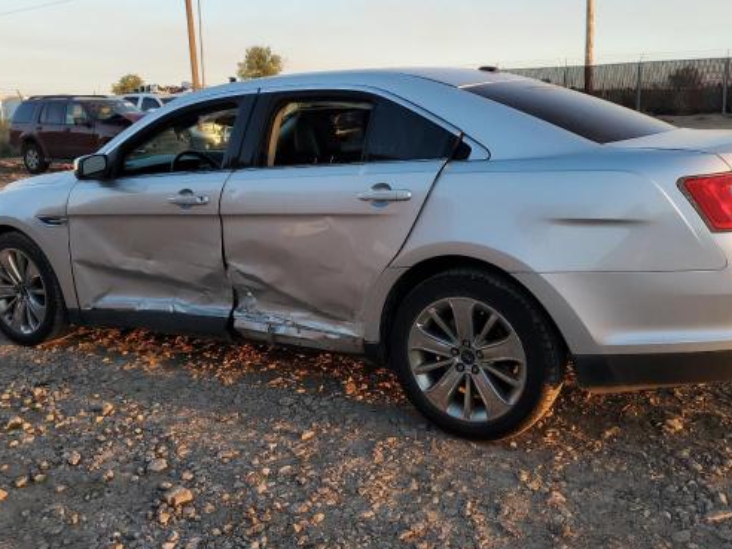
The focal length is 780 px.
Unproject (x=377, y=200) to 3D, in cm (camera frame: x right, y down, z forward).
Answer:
(5, -32, 341)

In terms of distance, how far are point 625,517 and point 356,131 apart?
80.1 inches

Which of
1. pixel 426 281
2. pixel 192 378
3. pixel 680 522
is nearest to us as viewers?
pixel 680 522

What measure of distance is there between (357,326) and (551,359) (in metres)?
0.96

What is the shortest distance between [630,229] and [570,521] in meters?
1.07

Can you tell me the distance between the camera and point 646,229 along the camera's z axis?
281cm

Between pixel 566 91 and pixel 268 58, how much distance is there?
181 feet

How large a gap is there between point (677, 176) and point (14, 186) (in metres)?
4.06

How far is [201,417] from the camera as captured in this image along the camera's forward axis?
149 inches

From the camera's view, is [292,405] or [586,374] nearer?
[586,374]

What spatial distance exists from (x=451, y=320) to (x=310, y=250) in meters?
0.78

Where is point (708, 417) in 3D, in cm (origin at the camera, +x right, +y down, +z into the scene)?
(153, 64, 348)

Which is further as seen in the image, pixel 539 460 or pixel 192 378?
pixel 192 378

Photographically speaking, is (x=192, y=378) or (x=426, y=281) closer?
(x=426, y=281)

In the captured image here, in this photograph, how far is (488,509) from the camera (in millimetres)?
2878

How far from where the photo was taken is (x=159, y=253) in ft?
14.0

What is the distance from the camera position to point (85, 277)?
461 cm

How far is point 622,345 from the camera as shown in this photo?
9.60ft

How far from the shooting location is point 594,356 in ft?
9.75

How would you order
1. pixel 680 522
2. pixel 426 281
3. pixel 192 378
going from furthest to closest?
1. pixel 192 378
2. pixel 426 281
3. pixel 680 522

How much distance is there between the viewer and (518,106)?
11.0 feet

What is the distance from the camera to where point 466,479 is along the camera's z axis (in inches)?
122

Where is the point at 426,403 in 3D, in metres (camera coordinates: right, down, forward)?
(0.26, 0.57, 3.44)
